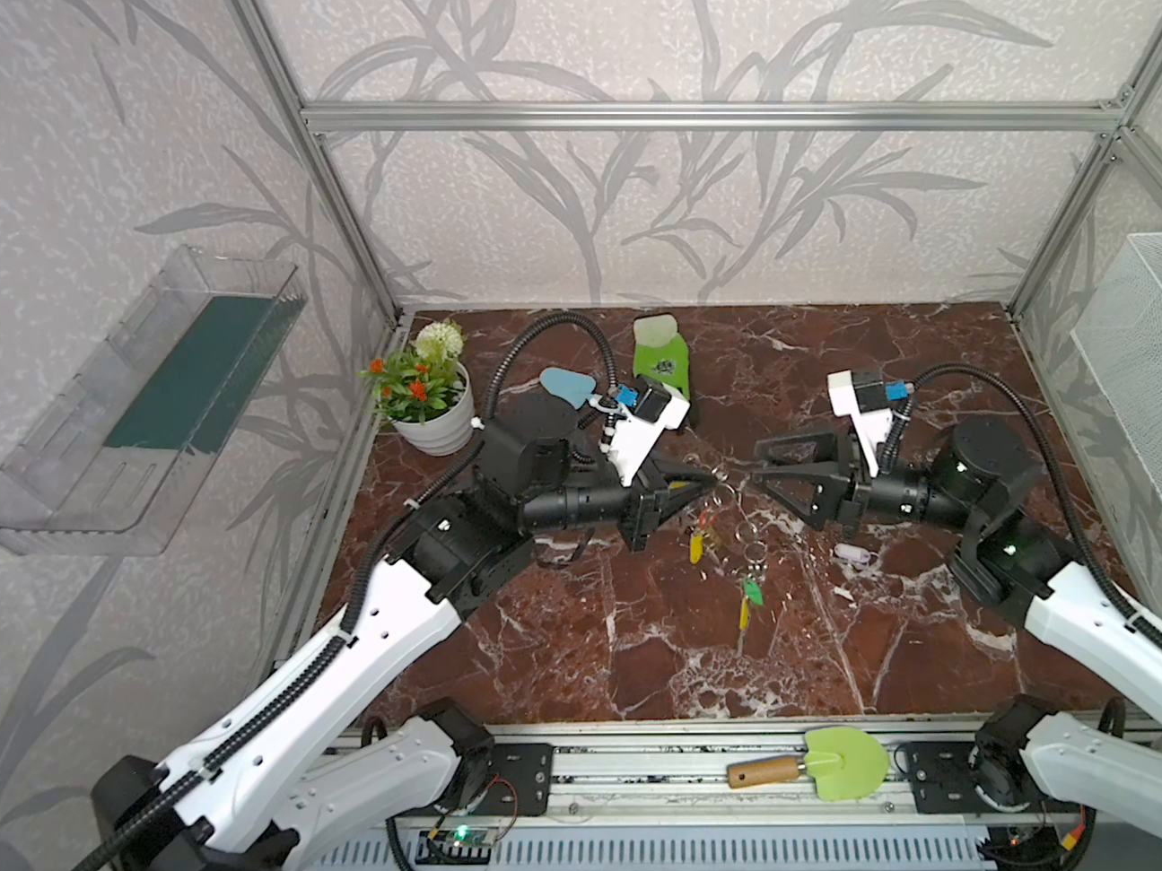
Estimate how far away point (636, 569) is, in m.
0.914
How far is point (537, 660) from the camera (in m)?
0.838
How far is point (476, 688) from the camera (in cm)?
82.1
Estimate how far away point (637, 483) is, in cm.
57.3
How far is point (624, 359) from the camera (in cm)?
115.5
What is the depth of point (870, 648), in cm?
84.7
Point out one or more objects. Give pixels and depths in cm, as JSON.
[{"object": "green lit circuit board", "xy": [447, 838], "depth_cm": 71.7}, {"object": "green toy shovel wooden handle", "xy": [847, 764], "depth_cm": 75.3}]
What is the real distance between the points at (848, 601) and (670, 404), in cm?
48.5
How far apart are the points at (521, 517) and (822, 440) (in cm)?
28.5
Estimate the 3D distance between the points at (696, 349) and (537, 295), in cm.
33.2
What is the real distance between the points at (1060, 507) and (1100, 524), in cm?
51.4
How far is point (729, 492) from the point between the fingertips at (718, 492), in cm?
1.4
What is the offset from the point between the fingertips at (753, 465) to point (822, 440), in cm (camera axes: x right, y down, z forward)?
6.6, -2.2, 0.5
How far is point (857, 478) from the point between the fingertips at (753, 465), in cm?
9.6
